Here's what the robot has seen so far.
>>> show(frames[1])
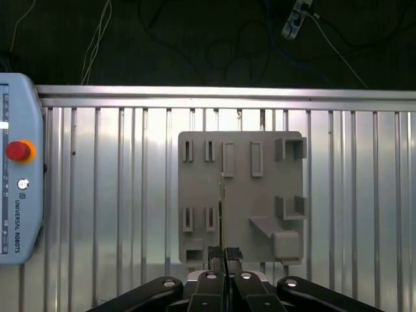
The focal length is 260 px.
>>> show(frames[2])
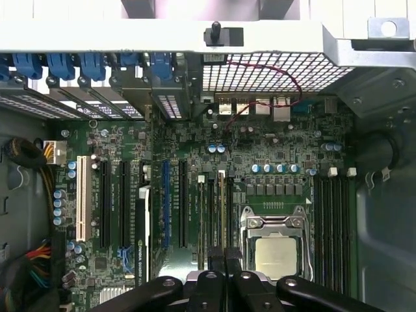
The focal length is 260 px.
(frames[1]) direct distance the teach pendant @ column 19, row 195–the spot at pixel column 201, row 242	28.7 centimetres
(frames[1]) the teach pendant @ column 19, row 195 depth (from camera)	38.8 centimetres
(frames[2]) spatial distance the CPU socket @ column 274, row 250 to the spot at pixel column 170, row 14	28.6 centimetres
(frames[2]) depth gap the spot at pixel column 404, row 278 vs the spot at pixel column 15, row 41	9.1 centimetres
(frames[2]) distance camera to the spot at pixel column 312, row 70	18.8 centimetres
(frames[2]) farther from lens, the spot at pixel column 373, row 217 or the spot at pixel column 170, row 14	The spot at pixel column 170, row 14
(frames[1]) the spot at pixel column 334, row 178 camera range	44.1 centimetres
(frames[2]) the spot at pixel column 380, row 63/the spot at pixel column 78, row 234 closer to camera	The spot at pixel column 380, row 63
